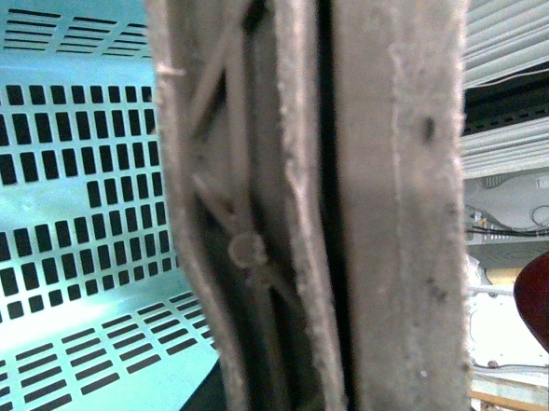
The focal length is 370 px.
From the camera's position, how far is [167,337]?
27.8 centimetres

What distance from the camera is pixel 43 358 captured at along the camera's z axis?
0.26 m

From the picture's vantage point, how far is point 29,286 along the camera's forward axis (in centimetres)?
26.0

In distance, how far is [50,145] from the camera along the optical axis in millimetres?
252

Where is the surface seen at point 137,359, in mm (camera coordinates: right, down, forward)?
(-96, 108, 257)

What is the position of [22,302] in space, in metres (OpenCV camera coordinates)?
(-0.179, 0.069, 0.259)

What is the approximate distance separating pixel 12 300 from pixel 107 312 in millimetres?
67

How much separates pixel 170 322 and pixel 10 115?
185 millimetres

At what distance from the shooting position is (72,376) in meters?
0.24

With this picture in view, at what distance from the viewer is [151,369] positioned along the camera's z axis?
0.812 feet

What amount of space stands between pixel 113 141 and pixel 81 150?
24 mm

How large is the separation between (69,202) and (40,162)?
34 mm

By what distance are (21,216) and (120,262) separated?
79 millimetres

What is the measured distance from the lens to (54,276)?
0.883 feet

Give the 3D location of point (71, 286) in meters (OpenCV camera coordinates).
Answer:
(-0.154, 0.062, 0.278)

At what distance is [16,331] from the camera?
0.850ft

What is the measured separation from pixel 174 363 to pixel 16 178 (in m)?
0.16

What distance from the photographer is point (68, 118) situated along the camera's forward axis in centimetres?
25.5
